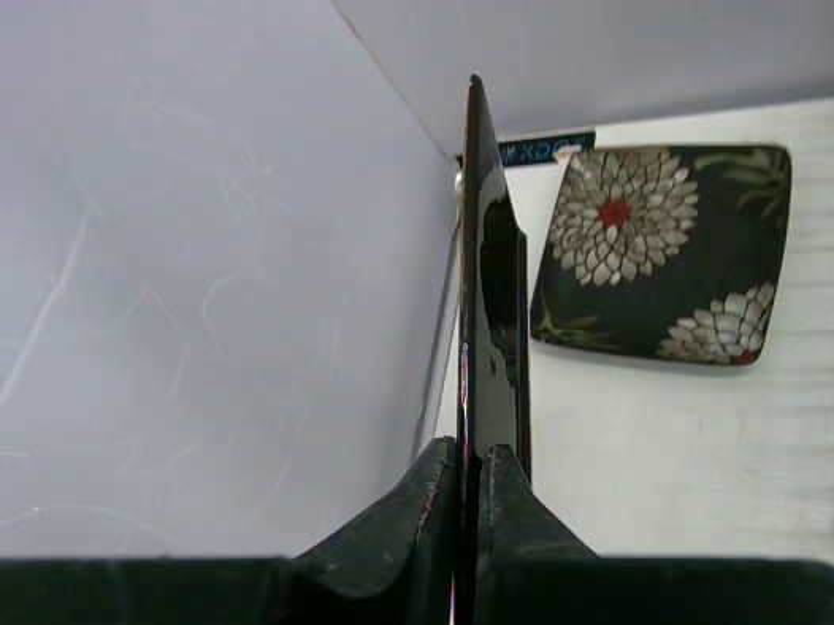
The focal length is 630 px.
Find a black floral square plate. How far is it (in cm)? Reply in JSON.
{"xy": [660, 265], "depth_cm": 52.1}
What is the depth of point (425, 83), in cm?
56.9
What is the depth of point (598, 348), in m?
0.515
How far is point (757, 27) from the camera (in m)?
0.473
